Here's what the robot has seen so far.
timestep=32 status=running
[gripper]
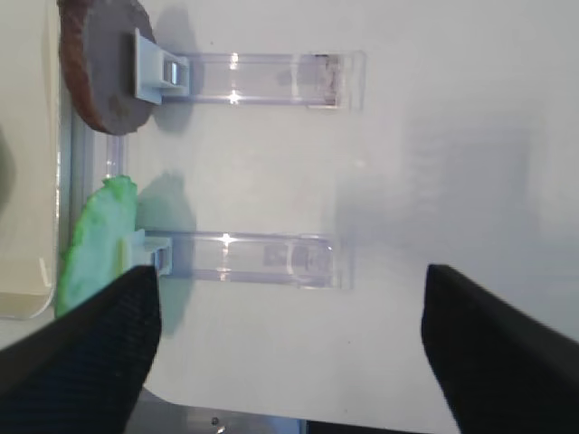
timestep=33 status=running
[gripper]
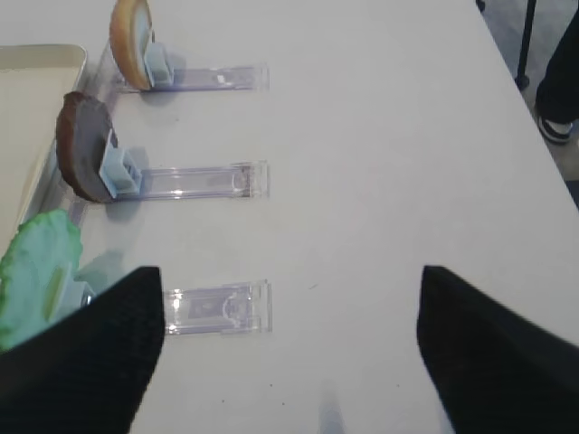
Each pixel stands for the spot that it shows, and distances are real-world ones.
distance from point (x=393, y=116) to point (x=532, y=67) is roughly 156.6 centimetres
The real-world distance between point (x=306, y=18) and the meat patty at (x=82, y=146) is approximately 34.9 centimetres.
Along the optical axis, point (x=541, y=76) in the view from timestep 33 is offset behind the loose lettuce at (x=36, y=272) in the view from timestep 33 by 140.7 centimetres.
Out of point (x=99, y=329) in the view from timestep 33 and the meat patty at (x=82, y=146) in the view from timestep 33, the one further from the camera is the meat patty at (x=82, y=146) in the view from timestep 33.
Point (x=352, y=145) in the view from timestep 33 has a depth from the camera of 44.0 centimetres.
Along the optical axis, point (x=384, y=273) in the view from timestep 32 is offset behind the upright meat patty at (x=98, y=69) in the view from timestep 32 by 7.2 centimetres.
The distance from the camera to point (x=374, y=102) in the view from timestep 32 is 29.5 centimetres.
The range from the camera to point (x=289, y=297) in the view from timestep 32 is 31.3 centimetres.
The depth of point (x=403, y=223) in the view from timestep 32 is 30.0 centimetres.
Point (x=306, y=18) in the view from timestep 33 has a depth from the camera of 57.2 centimetres.
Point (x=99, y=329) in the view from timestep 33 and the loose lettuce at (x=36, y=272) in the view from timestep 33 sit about 22.6 centimetres from each other.
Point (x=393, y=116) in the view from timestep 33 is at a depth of 46.3 centimetres.
